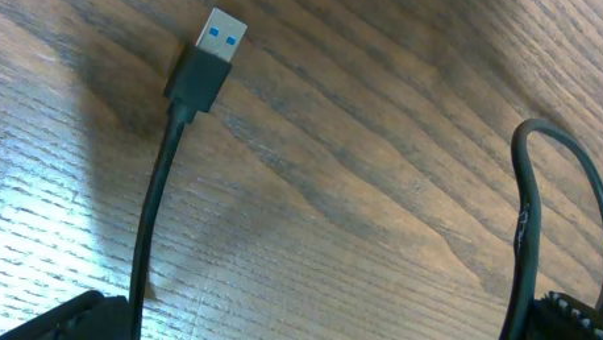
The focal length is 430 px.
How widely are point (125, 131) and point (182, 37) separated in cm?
3.4

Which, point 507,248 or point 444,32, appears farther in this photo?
point 507,248

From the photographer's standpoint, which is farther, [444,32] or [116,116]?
[444,32]

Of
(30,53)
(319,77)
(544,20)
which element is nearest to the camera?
(30,53)

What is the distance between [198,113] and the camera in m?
0.140

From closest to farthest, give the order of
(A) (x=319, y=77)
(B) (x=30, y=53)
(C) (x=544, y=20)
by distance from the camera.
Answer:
(B) (x=30, y=53)
(A) (x=319, y=77)
(C) (x=544, y=20)

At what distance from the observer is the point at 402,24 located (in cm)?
15.3

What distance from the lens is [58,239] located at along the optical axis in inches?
5.40

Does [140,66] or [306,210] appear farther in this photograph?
[306,210]

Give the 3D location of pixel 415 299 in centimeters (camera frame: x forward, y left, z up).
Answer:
(17.9, -4.9, -5.5)

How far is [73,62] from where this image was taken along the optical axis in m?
0.128

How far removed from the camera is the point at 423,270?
0.177 metres

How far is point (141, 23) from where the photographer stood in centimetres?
13.1

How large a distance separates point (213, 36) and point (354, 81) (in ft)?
0.166

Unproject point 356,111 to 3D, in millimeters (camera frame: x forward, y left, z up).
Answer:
(155, -20, 21)

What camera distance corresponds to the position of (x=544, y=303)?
9.0 centimetres

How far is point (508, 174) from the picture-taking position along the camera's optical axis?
0.181 m

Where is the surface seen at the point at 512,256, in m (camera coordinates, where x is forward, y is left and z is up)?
(0.189, -0.097, -0.039)

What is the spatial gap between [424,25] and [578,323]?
11.4 cm

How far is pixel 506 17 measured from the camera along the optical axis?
164 millimetres

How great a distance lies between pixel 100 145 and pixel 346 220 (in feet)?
0.289

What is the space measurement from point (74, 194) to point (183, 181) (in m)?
0.032

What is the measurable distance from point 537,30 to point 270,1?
0.367ft
